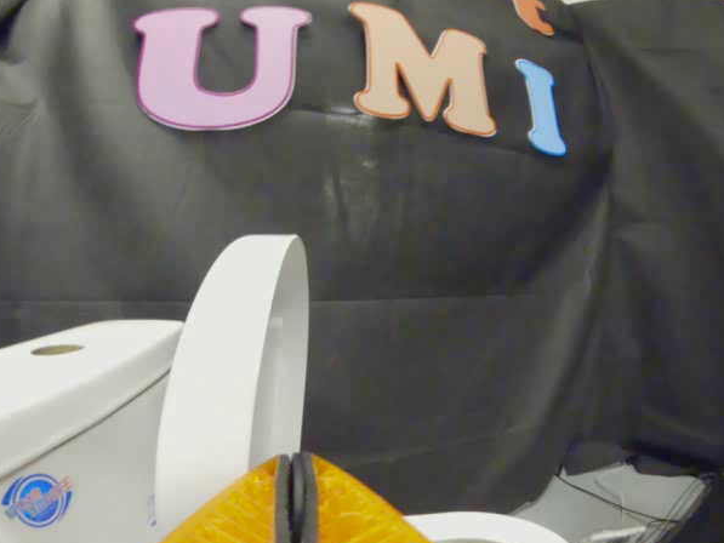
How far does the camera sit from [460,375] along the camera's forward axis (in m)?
0.775

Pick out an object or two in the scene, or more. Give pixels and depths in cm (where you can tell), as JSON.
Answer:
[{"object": "tank", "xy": [26, 422], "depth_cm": 12.9}, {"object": "toilet lid", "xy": [238, 375]}]

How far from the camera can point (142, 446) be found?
240mm

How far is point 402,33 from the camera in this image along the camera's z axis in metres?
0.642

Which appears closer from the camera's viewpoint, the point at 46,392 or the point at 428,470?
the point at 46,392

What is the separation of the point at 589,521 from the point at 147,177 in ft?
4.390

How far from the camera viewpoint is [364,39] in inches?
24.27

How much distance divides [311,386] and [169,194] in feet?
1.381

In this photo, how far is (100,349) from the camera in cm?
25.7

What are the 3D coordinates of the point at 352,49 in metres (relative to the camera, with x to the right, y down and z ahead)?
(0.000, -0.461, 0.612)

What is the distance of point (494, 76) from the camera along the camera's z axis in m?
0.772

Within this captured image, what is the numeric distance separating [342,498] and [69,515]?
180 millimetres

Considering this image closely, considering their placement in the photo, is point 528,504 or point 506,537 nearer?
point 506,537

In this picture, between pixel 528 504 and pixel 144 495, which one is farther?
pixel 528 504

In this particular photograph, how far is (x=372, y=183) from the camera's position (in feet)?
2.195

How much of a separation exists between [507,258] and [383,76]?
0.487m

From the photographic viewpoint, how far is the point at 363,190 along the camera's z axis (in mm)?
664

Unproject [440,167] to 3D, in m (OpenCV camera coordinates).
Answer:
(0.152, -0.224, 0.720)
